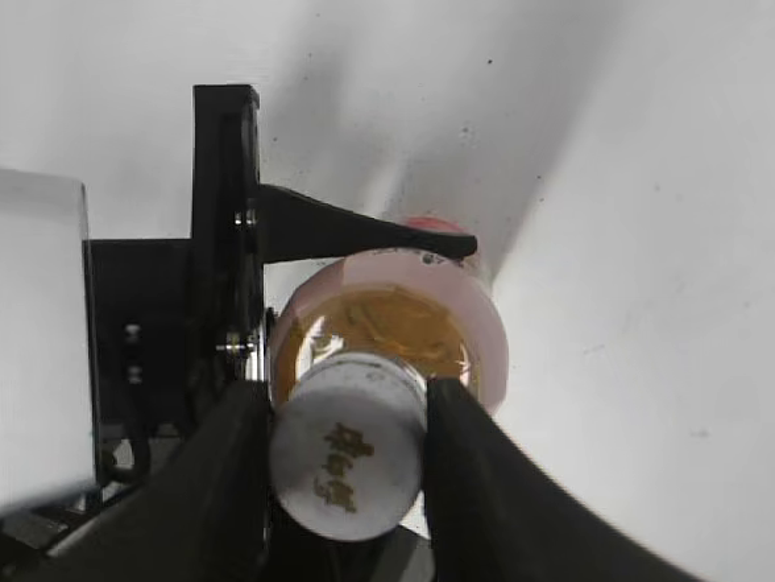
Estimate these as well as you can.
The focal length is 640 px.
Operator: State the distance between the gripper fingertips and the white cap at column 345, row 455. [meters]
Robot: 0.017 m
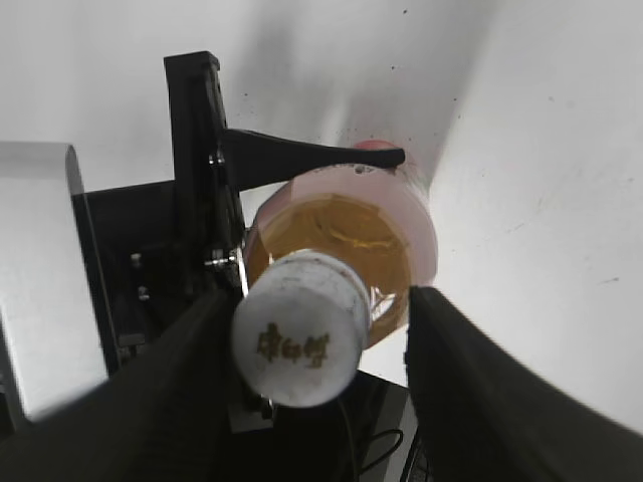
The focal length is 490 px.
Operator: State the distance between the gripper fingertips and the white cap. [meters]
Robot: 0.028 m
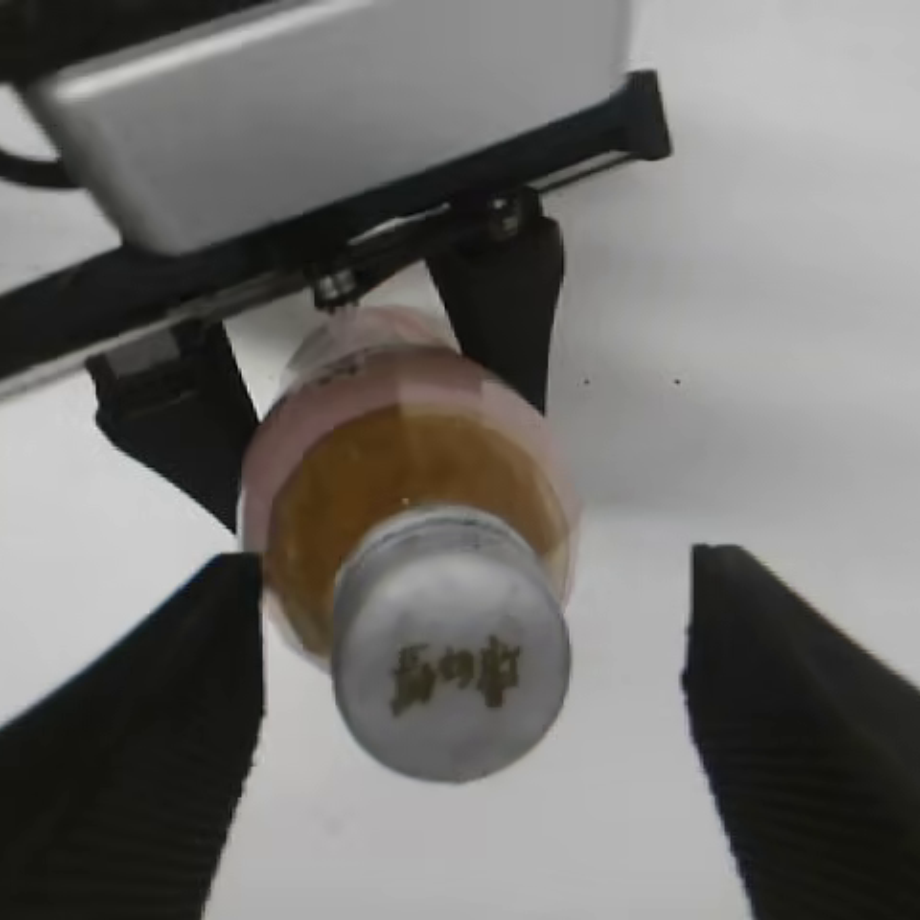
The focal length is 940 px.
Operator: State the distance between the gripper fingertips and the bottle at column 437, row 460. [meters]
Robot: 0.026 m
